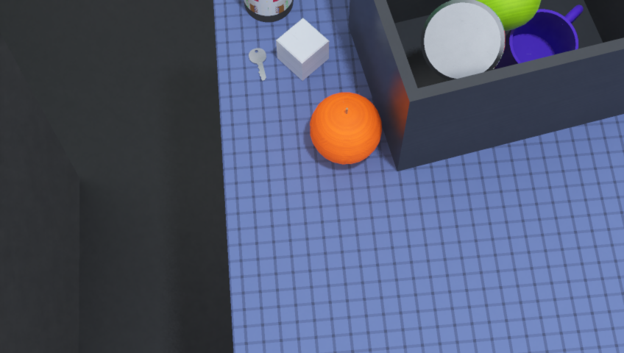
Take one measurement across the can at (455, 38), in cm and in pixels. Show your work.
Actual span ≈ 8.4 cm
Edges: (421, 47), (503, 27)
Span in the image = √((503 - 421)² + (47 - 27)²) = 84 px
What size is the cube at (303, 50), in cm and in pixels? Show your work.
Actual span ≈ 5.6 cm
Edges: (287, 31), (318, 67)
Span in the image = √((318 - 287)² + (67 - 31)²) = 48 px
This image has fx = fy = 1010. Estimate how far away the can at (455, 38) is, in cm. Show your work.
Distance from the camera = focal length · actual span / span in the image = 1010 · 8.4 / 84 = 101.0 cm
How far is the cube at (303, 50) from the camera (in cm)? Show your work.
Distance from the camera = focal length · actual span / span in the image = 1010 · 5.6 / 48 = 117.8 cm
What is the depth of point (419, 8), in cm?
120.5
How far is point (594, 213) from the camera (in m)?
1.124
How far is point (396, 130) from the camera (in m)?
1.092
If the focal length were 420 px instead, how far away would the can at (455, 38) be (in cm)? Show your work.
Distance from the camera = focal length · actual span / span in the image = 420 · 8.4 / 84 = 42.0 cm
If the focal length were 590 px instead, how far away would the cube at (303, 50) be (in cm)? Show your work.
Distance from the camera = focal length · actual span / span in the image = 590 · 5.6 / 48 = 68.8 cm
